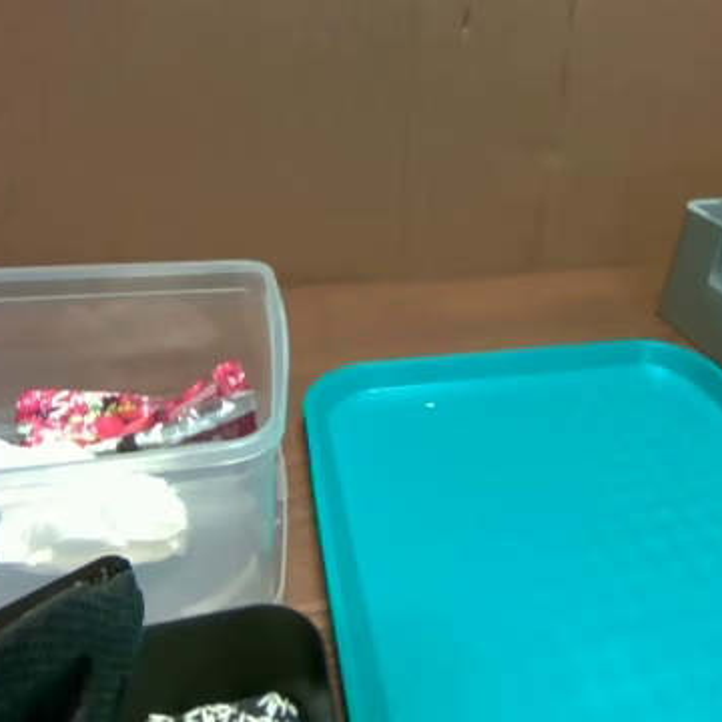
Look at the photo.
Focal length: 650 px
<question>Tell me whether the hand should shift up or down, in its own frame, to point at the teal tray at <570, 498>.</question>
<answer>Down</answer>
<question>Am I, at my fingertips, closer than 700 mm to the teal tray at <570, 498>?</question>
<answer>Yes</answer>
